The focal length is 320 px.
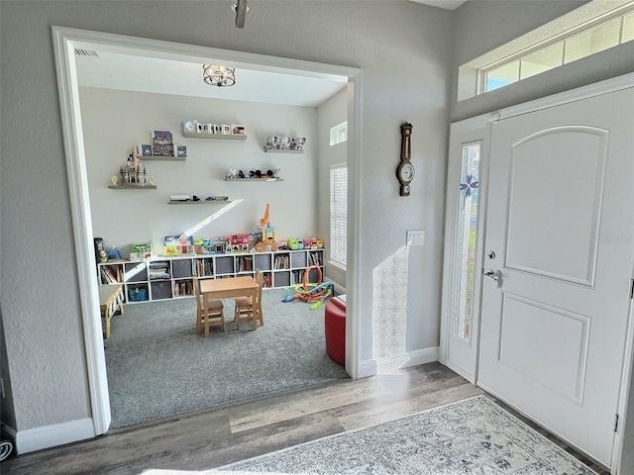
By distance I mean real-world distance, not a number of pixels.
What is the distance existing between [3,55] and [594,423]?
3781 mm

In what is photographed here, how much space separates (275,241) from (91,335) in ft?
12.2

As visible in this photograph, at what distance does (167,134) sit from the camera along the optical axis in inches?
191

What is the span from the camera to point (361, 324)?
8.58 feet

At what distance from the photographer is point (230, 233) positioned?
5402mm

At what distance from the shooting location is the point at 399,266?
2711mm

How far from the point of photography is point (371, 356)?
8.90ft

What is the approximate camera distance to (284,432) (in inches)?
81.3

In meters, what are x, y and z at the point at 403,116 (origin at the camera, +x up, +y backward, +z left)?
(0.97, -2.56, -0.69)

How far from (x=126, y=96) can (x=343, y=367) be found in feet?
15.7

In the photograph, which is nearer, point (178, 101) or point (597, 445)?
point (597, 445)

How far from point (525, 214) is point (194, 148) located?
461cm

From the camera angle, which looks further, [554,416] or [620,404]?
[554,416]

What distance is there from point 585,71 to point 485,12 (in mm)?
950

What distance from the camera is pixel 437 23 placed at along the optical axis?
8.42ft

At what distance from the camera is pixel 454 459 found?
72.2 inches

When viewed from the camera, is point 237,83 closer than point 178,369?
No

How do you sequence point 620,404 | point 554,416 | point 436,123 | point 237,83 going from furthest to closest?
1. point 237,83
2. point 436,123
3. point 554,416
4. point 620,404

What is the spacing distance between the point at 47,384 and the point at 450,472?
2.40 metres

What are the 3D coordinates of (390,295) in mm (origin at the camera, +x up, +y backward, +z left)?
(-491, -2711, -625)

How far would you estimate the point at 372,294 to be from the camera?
2639 mm

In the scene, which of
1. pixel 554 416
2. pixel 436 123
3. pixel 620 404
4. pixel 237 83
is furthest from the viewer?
pixel 237 83

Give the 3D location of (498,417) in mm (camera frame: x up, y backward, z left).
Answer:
(-1228, -2186, -1241)
